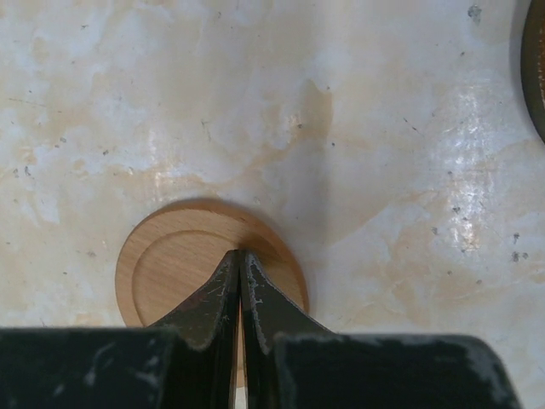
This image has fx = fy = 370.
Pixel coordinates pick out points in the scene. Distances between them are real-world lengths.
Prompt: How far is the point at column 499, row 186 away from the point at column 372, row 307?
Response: 6.5 centimetres

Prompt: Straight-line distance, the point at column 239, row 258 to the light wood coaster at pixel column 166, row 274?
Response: About 5.0 centimetres apart.

